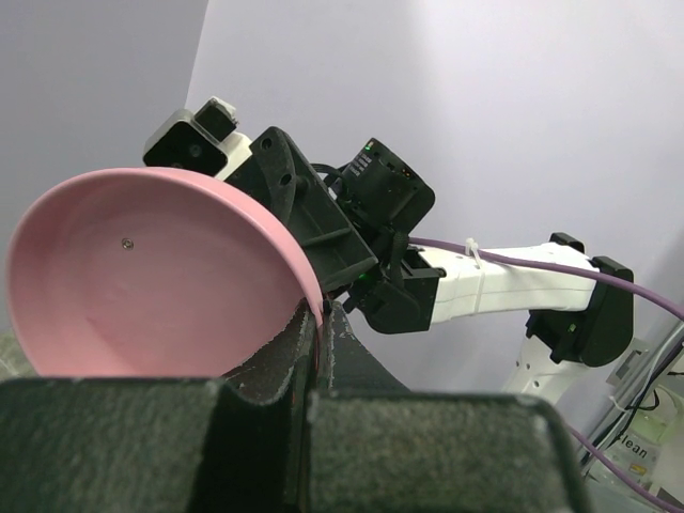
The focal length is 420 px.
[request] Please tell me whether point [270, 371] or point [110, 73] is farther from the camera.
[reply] point [110, 73]
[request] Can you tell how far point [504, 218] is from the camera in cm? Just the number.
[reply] 77.7
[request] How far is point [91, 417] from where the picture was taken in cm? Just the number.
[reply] 3.2
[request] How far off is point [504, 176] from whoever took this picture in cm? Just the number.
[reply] 75.8
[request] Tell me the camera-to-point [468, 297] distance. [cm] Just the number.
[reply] 38.2
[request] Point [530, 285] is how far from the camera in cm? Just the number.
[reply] 40.4
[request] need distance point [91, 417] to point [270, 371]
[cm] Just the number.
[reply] 5.2
